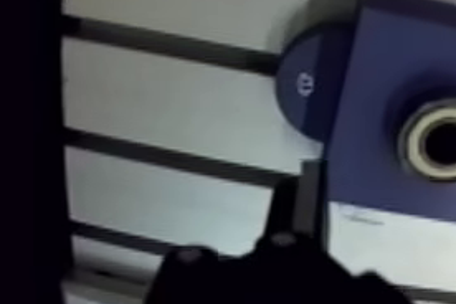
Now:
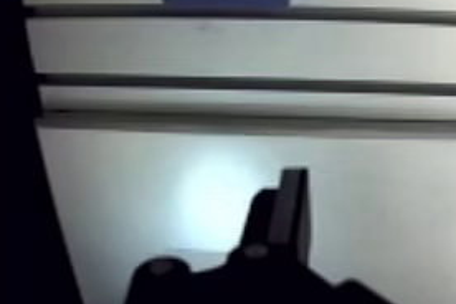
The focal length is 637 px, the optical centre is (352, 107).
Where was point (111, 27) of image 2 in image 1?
[205, 188]
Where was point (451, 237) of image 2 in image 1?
out of view
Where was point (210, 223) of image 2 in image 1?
out of view
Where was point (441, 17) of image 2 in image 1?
out of view
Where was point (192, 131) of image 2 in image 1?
out of view
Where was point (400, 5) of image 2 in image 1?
out of view
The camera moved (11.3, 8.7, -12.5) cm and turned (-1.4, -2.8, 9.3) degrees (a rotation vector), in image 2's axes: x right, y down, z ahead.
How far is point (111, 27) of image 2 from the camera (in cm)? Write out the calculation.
In image 1: (205, 188)
Lens distortion: too large to triangulate
Estimated depth: about 38.7 cm
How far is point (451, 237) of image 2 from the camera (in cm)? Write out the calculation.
In image 1: out of view, so can't triangulate
Estimated depth: about 46.4 cm
